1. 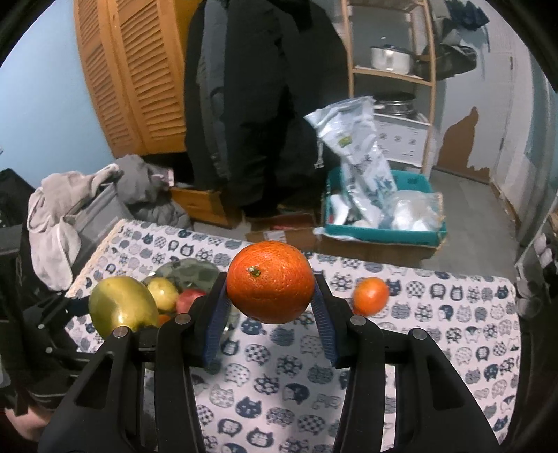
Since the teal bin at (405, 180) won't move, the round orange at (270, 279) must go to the right in the image to meet it.
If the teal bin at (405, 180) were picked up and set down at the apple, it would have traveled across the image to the left.
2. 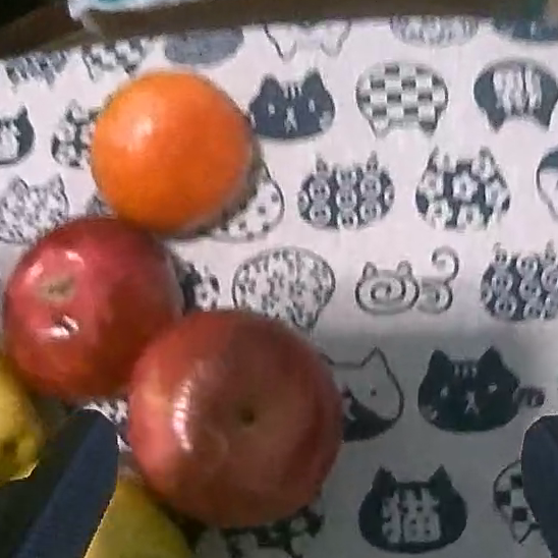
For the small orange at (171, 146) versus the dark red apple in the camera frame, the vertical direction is up.
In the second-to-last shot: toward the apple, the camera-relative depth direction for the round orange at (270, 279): farther
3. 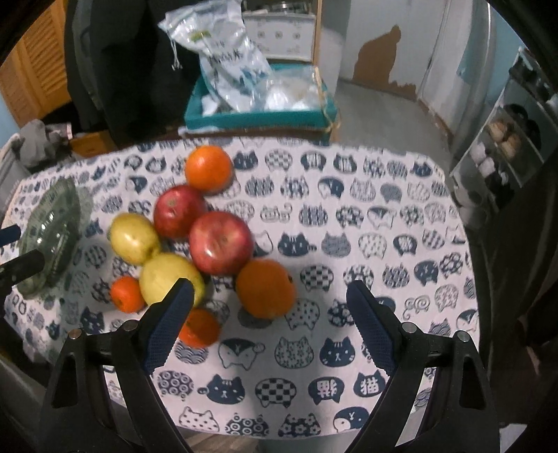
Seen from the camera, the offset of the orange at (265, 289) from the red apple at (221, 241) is 4 cm to the right, 4 cm down and 2 cm back.
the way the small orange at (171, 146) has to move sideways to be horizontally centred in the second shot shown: right.
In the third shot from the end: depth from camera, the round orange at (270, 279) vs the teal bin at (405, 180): closer
